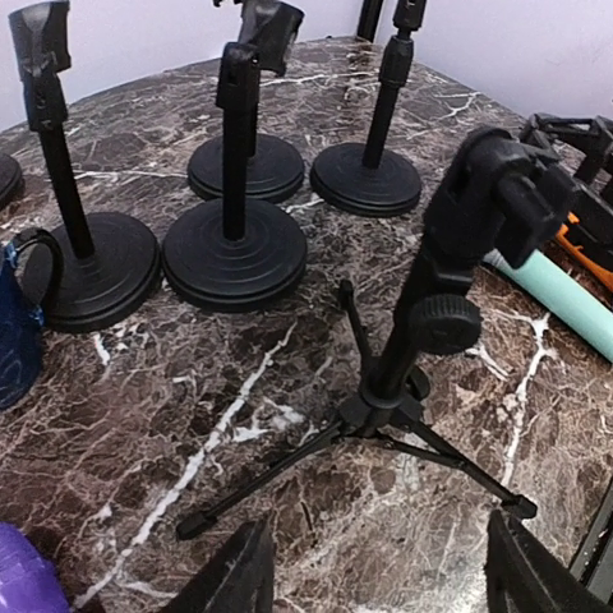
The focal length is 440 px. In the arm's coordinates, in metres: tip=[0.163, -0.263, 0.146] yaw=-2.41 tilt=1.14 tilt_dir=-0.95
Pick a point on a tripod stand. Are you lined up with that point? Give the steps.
Tripod stand: at (503, 197)
Spot straight below the gripper: (319, 584)
Error right in the picture ~ 0.020 m
Error up in the picture ~ 0.069 m
Picture right, in the arm's axes = (cos(yaw), sin(yaw)) = (cos(-2.41), sin(-2.41)) = (-0.744, -0.668)
Picture up, in the arm's axes = (-sin(yaw), cos(yaw)) = (0.668, -0.744)
Move = error right * picture right + error up * picture up = 0.020 * (-0.744, -0.668) + 0.069 * (0.668, -0.744) = (0.031, -0.065) m
New position = tip + move = (0.163, -0.263) + (0.031, -0.065) = (0.194, -0.328) m
Length of the move = sqrt(0.031**2 + (-0.065)**2) = 0.072 m
Lined up (within 0.02 m)? 0.072 >= 0.02, so no
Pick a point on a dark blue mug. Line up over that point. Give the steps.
Dark blue mug: at (7, 322)
Spot straight below the gripper: (319, 584)
Error right in the picture ~ -0.187 m
Error up in the picture ~ 0.094 m
Picture right, in the arm's axes = (cos(yaw), sin(yaw)) = (cos(-2.41), sin(-2.41)) = (-0.744, -0.668)
Picture up, in the arm's axes = (-sin(yaw), cos(yaw)) = (0.668, -0.744)
Move = error right * picture right + error up * picture up = -0.187 * (-0.744, -0.668) + 0.094 * (0.668, -0.744) = (0.202, 0.055) m
New position = tip + move = (0.163, -0.263) + (0.202, 0.055) = (0.365, -0.208) m
Length of the move = sqrt(0.202**2 + 0.055**2) = 0.209 m
Lined up to begin with (within 0.02 m)? 0.209 >= 0.02, so no
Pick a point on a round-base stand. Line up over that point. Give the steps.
Round-base stand: at (359, 190)
Spot straight below the gripper: (319, 584)
Error right in the picture ~ 0.013 m
Error up in the picture ~ 0.307 m
Picture right, in the arm's axes = (cos(yaw), sin(yaw)) = (cos(-2.41), sin(-2.41)) = (-0.744, -0.668)
Picture up, in the arm's axes = (-sin(yaw), cos(yaw)) = (0.668, -0.744)
Move = error right * picture right + error up * picture up = 0.013 * (-0.744, -0.668) + 0.307 * (0.668, -0.744) = (0.195, -0.237) m
New position = tip + move = (0.163, -0.263) + (0.195, -0.237) = (0.358, -0.500) m
Length of the move = sqrt(0.195**2 + (-0.237)**2) = 0.307 m
Lined up to begin with (within 0.02 m)? 0.307 >= 0.02, so no
